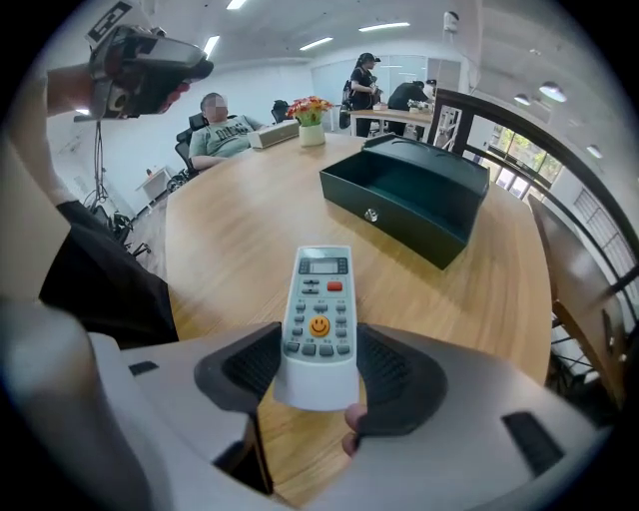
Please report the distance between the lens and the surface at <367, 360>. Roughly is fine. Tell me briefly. About 8 cm.
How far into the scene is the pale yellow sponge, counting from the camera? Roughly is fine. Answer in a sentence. This photo doesn't show any pale yellow sponge.
